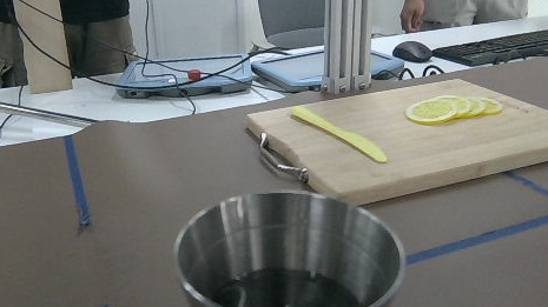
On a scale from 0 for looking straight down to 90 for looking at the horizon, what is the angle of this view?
67 deg.
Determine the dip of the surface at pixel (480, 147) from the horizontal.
1 deg.
